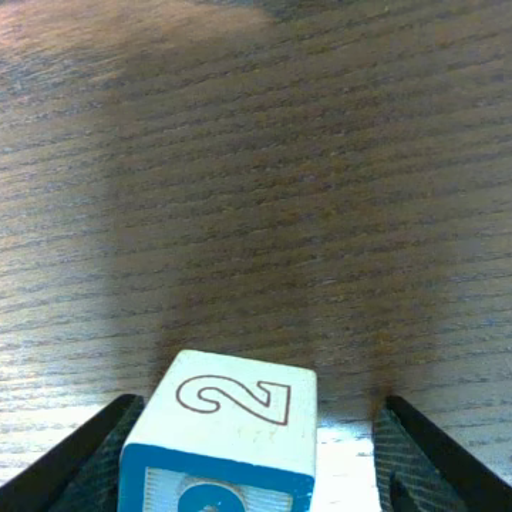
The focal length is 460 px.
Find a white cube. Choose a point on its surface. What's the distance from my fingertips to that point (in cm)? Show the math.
Where the fingertips would meet: at (252, 420), depth ≈ 9.5 cm
White cube: at (219, 448), depth ≈ 6.9 cm
Ahead = object depth - fingertip depth = 6.9 - 9.5 = -2.6 cm
Right of the fingertips ≈ -0.5 cm
Down from the fingertips ≈ -0.5 cm
Total distance = √(ahead² + right² + down²) = √((-2.6)² + (-0.5)² + (-0.5)²) = 2.7 cm
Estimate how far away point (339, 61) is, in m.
0.081
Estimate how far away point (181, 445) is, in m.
0.069
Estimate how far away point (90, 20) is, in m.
0.084
